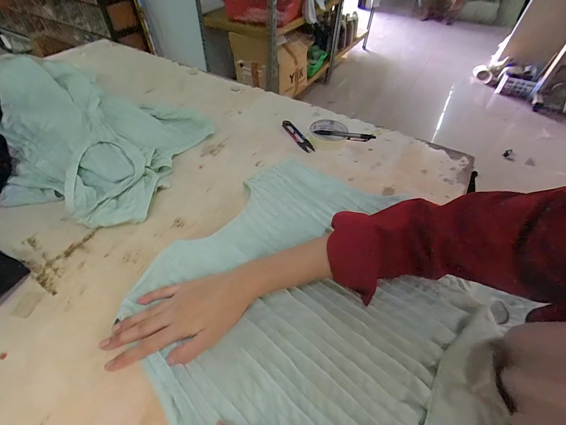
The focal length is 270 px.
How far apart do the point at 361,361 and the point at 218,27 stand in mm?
1818

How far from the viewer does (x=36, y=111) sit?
0.567 meters

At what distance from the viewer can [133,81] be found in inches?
34.87

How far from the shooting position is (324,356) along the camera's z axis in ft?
1.023

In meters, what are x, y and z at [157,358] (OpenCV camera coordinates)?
(-0.141, 0.164, 0.308)

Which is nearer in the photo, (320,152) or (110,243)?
(110,243)

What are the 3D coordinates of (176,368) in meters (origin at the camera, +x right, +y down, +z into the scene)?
(-0.118, 0.172, 0.303)

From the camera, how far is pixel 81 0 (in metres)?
1.644

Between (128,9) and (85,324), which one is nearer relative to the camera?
(85,324)

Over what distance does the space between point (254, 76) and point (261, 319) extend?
1.646m

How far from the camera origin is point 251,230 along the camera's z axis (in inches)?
15.72

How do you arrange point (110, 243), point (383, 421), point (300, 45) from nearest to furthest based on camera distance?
point (383, 421) → point (110, 243) → point (300, 45)

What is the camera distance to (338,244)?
0.335 metres

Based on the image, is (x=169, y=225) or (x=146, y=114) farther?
(x=146, y=114)

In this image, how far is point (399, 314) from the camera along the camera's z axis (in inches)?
13.53

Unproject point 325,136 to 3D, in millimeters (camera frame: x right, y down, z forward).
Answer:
(93, -164, 591)

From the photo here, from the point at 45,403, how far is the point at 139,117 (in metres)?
0.517

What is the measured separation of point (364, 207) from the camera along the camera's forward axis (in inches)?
17.58

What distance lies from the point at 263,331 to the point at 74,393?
212mm

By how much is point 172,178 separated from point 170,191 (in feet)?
0.103

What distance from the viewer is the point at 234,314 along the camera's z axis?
0.322m

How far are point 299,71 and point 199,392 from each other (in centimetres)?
193.8

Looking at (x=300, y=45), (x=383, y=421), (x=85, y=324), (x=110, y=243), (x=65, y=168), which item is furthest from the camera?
(x=300, y=45)
